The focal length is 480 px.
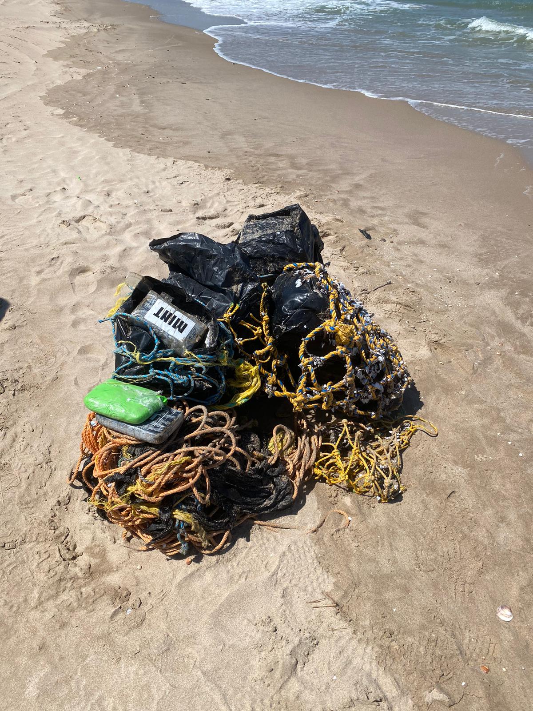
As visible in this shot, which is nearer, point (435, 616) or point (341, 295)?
point (435, 616)

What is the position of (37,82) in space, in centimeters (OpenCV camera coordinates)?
(-442, -525, 923)

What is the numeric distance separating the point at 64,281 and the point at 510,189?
5.73m

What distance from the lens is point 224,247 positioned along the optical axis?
300 centimetres

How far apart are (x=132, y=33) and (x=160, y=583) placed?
15.5 metres

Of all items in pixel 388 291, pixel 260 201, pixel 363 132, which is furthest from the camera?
pixel 363 132

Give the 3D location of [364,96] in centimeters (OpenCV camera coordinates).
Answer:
(196, -517, 955)

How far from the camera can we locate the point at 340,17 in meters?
16.6

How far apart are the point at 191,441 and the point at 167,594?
0.76 metres

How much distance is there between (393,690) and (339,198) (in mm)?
5215

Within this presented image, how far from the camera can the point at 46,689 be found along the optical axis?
2.06 m

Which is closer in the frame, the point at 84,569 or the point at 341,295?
the point at 84,569

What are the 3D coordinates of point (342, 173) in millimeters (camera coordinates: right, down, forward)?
(1056, -2514, 6641)

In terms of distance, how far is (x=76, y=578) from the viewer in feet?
7.90

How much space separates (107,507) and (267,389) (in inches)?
42.8

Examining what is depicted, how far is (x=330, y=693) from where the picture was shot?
210 centimetres

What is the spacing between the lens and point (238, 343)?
2838 millimetres

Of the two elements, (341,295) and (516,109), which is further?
(516,109)

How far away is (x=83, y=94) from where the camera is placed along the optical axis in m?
8.86

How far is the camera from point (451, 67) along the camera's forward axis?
37.1 feet

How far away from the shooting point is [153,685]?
6.86ft

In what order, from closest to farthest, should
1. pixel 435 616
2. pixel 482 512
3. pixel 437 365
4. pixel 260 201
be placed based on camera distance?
pixel 435 616, pixel 482 512, pixel 437 365, pixel 260 201

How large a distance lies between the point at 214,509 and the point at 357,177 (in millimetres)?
5422
